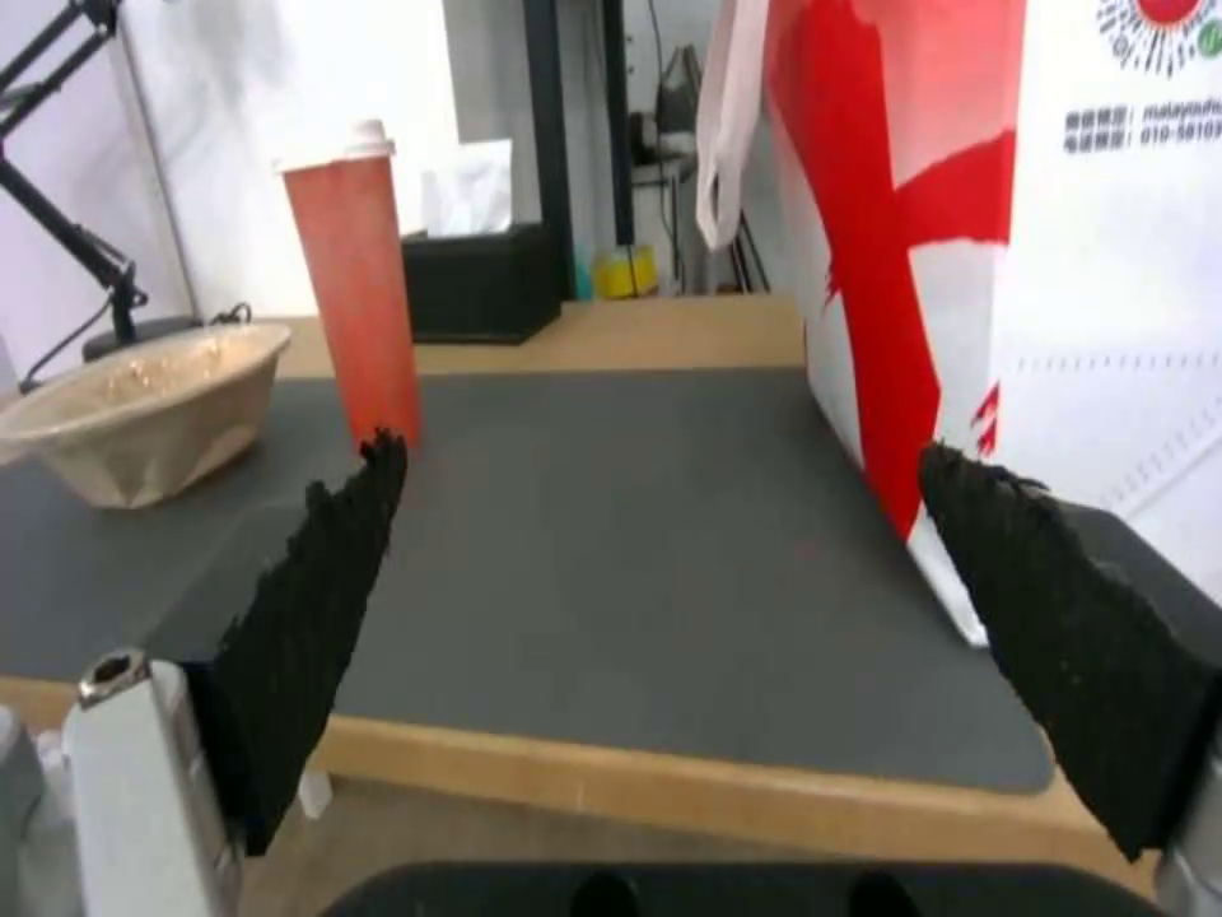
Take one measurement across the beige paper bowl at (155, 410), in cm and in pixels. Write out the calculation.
Real size ≈ 13.0 cm
Edge pixels: (128, 347), (188, 487)
Size in the image = √((188 − 128)² + (487 − 347)²) = 152 px
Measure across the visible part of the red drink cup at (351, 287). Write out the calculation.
Real size ≈ 6.8 cm
Edge pixels: (312, 292), (405, 282)
Size in the image = √((405 − 312)² + (292 − 282)²) = 94 px
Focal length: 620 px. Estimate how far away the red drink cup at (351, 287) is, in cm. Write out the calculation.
Depth = focal length × real size ÷ size in the image = 620 × 6.8 ÷ 94 = 44.9 cm
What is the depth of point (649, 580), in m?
0.342
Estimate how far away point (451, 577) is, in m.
0.363
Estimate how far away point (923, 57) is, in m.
0.245
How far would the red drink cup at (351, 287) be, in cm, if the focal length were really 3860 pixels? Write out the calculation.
Depth = focal length × real size ÷ size in the image = 3860 × 6.8 ÷ 94 = 279.2 cm
